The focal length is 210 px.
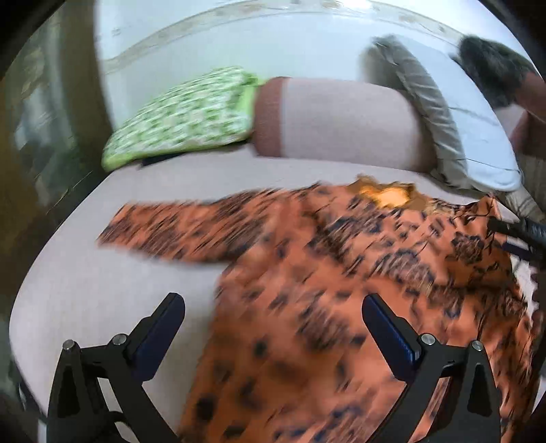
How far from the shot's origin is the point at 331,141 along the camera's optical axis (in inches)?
19.00

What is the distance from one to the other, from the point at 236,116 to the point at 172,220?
0.333 metres

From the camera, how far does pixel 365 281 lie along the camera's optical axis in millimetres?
220

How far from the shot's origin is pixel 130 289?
224 millimetres

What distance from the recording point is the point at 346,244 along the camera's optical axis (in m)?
0.250

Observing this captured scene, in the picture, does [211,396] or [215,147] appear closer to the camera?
[211,396]

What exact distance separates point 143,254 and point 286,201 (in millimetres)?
228

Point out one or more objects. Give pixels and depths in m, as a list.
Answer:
- beige quilted bed (113,279): 0.235 m
- green checked pillow (184,115): 0.462 m

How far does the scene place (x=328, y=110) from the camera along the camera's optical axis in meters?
0.456

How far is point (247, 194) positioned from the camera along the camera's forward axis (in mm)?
318

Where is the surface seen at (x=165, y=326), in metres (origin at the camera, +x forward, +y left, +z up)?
(0.081, 0.049, -0.043)

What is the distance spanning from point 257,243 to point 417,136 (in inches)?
20.35

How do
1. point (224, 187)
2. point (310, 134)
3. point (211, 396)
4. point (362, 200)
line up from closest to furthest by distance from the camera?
1. point (211, 396)
2. point (362, 200)
3. point (224, 187)
4. point (310, 134)

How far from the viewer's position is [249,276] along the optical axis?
0.222m

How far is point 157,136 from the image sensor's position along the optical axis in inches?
18.78

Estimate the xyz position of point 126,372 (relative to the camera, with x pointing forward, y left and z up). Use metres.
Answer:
(0.045, 0.048, -0.046)

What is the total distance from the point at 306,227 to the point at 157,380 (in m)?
0.263

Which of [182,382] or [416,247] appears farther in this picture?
[416,247]
